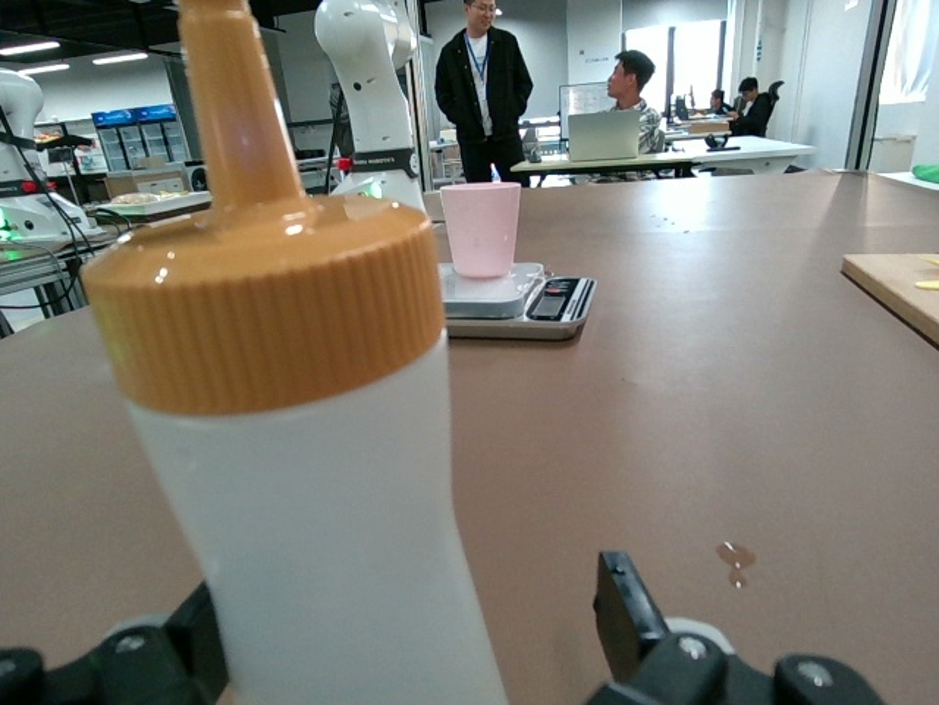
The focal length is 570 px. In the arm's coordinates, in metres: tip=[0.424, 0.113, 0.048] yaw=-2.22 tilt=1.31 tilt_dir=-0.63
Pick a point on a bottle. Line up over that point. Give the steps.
Bottle: at (272, 322)
Going straight down, the gripper lands at: (456, 697)
Error right in the image ≈ -0.008 m
Error up in the image ≈ -0.059 m, ignoring height (the point only appears above the landing spot because of the viewpoint)
Image right, in the arm's axes = (cos(yaw), sin(yaw)) = (cos(-2.22), sin(-2.22)) = (-0.605, -0.797)
Image up, in the arm's axes = (-sin(yaw), cos(yaw)) = (0.797, -0.605)
Move = error right * image right + error up * image up = -0.008 * (-0.605, -0.797) + (-0.059) * (0.797, -0.605) = (-0.042, 0.042) m
New position = tip + move = (0.424, 0.113) + (-0.042, 0.042) = (0.382, 0.155) m
Distance to move = sqrt((-0.042)^2 + 0.042^2) = 0.059 m
Lined up already (within 0.02 m)? 0.059 >= 0.02, so no
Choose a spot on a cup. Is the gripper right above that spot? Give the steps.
Cup: at (480, 212)
Going straight down, the gripper lands at: (456, 697)
Error right in the image ≈ 0.027 m
Error up in the image ≈ 0.391 m
Image right, in the arm's axes = (cos(yaw), sin(yaw)) = (cos(-2.22), sin(-2.22)) = (-0.605, -0.797)
Image up, in the arm's axes = (-sin(yaw), cos(yaw)) = (0.797, -0.605)
Move = error right * image right + error up * image up = 0.027 * (-0.605, -0.797) + 0.391 * (0.797, -0.605) = (0.295, -0.258) m
New position = tip + move = (0.424, 0.113) + (0.295, -0.258) = (0.719, -0.145) m
Distance to move = sqrt(0.295^2 + (-0.258)^2) = 0.392 m
Lined up (within 0.02 m)? 0.392 >= 0.02, so no
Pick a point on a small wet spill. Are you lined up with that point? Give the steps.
Small wet spill: at (738, 557)
Going straight down, the gripper lands at: (456, 697)
Error right in the image ≈ 0.116 m
Error up in the image ≈ 0.053 m
Image right, in the arm's axes = (cos(yaw), sin(yaw)) = (cos(-2.22), sin(-2.22)) = (-0.605, -0.797)
Image up, in the arm's axes = (-sin(yaw), cos(yaw)) = (0.797, -0.605)
Move = error right * image right + error up * image up = 0.116 * (-0.605, -0.797) + 0.053 * (0.797, -0.605) = (-0.028, -0.125) m
New position = tip + move = (0.424, 0.113) + (-0.028, -0.125) = (0.396, -0.012) m
Distance to move = sqrt((-0.028)^2 + (-0.125)^2) = 0.128 m
Lined up (within 0.02 m)? 0.128 >= 0.02, so no
